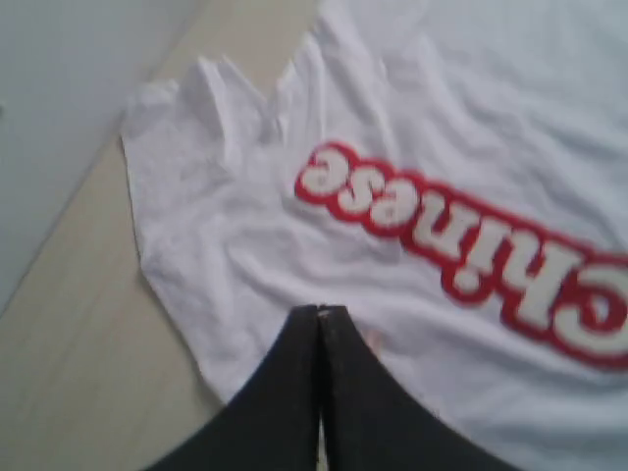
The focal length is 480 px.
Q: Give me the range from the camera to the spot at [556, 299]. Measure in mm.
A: About 358 mm.
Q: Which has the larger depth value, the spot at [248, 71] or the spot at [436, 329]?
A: The spot at [248, 71].
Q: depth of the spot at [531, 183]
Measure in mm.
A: About 385 mm.
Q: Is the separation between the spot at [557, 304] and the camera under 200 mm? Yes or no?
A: No.
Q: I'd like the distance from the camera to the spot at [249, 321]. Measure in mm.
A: About 429 mm.
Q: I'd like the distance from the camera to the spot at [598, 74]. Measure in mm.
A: About 400 mm.
